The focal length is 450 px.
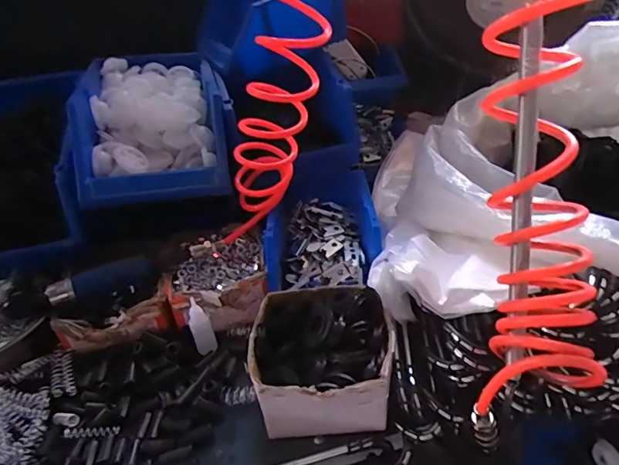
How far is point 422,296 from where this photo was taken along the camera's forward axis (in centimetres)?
47.7

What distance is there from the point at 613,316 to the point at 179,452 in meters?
0.434

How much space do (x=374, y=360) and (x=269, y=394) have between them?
0.354 ft

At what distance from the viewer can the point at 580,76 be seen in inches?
21.29

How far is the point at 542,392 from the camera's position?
0.436 metres

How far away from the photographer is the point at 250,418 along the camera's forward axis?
0.488 metres

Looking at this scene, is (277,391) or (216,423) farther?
(216,423)

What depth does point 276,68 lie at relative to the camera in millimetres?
755

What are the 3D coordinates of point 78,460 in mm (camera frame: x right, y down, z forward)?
(-236, 233, 454)

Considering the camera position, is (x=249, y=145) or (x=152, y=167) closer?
(x=249, y=145)

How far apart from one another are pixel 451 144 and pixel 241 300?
0.356 m

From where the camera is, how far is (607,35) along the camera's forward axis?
529 millimetres

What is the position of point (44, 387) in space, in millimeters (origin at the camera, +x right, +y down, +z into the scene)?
(-312, 182, 524)

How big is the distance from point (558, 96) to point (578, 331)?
0.999ft

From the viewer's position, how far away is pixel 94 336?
0.552 m

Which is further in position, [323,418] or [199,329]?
[199,329]

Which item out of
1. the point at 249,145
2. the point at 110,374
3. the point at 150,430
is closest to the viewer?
the point at 150,430

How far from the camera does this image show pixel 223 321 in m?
0.580

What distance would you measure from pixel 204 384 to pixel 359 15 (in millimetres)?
796

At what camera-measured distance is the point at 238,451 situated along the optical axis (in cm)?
45.6

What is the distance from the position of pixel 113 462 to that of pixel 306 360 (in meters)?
0.216

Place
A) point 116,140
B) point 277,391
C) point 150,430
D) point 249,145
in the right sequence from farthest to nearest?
1. point 116,140
2. point 249,145
3. point 150,430
4. point 277,391

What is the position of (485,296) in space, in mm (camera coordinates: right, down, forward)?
(177, 65, 449)
